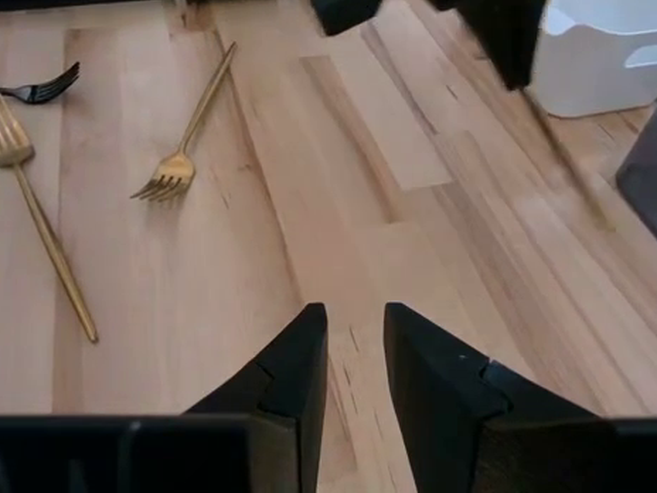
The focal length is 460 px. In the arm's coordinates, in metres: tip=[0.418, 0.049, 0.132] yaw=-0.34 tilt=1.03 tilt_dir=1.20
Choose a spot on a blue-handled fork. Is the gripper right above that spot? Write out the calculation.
Blue-handled fork: at (36, 94)
Going straight down, the gripper lands at: (327, 463)
Error right in the image ≈ -0.228 m
Error up in the image ≈ 0.261 m
Image right, in the arm's axes = (cos(yaw), sin(yaw)) = (cos(-0.34), sin(-0.34)) = (0.943, -0.333)
Image up, in the arm's axes = (-sin(yaw), cos(yaw)) = (0.333, 0.943)
Move = error right · image right + error up · image up = -0.228 · (0.943, -0.333) + 0.261 · (0.333, 0.943) = (-0.128, 0.322) m
Target = tip + move = (0.418, 0.049) + (-0.128, 0.322) = (0.290, 0.371) m
Distance to move = √((-0.128)² + 0.322²) = 0.347 m
Lined up (within 0.02 m)? 0.347 ≥ 0.02, so no
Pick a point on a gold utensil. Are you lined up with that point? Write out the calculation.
Gold utensil: at (174, 172)
Going straight down, the gripper lands at: (327, 463)
Error right in the image ≈ -0.105 m
Error up in the image ≈ 0.183 m
Image right, in the arm's axes = (cos(yaw), sin(yaw)) = (cos(-0.34), sin(-0.34)) = (0.943, -0.333)
Image up, in the arm's axes = (-sin(yaw), cos(yaw)) = (0.333, 0.943)
Move = error right · image right + error up · image up = -0.105 · (0.943, -0.333) + 0.183 · (0.333, 0.943) = (-0.038, 0.208) m
Target = tip + move = (0.418, 0.049) + (-0.038, 0.208) = (0.380, 0.257) m
Distance to move = √((-0.038)² + 0.208²) = 0.211 m
Lined up (within 0.02 m)? 0.211 ≥ 0.02, so no
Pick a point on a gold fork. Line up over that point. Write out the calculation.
Gold fork: at (7, 140)
Going straight down, the gripper lands at: (327, 463)
Error right in the image ≈ -0.226 m
Error up in the image ≈ 0.204 m
Image right, in the arm's axes = (cos(yaw), sin(yaw)) = (cos(-0.34), sin(-0.34)) = (0.943, -0.333)
Image up, in the arm's axes = (-sin(yaw), cos(yaw)) = (0.333, 0.943)
Move = error right · image right + error up · image up = -0.226 · (0.943, -0.333) + 0.204 · (0.333, 0.943) = (-0.145, 0.268) m
Target = tip + move = (0.418, 0.049) + (-0.145, 0.268) = (0.273, 0.317) m
Distance to move = √((-0.145)² + 0.268²) = 0.305 m
Lined up to begin with (within 0.02 m)? 0.305 ≥ 0.02, so no
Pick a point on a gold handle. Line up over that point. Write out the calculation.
Gold handle: at (46, 231)
Going straight down, the gripper lands at: (327, 463)
Error right in the image ≈ -0.175 m
Error up in the image ≈ 0.128 m
Image right, in the arm's axes = (cos(yaw), sin(yaw)) = (cos(-0.34), sin(-0.34)) = (0.943, -0.333)
Image up, in the arm's axes = (-sin(yaw), cos(yaw)) = (0.333, 0.943)
Move = error right · image right + error up · image up = -0.175 · (0.943, -0.333) + 0.128 · (0.333, 0.943) = (-0.122, 0.179) m
Target = tip + move = (0.418, 0.049) + (-0.122, 0.179) = (0.296, 0.228) m
Distance to move = √((-0.122)² + 0.179²) = 0.217 m
Lined up to begin with (within 0.02 m)? 0.217 ≥ 0.02, so no
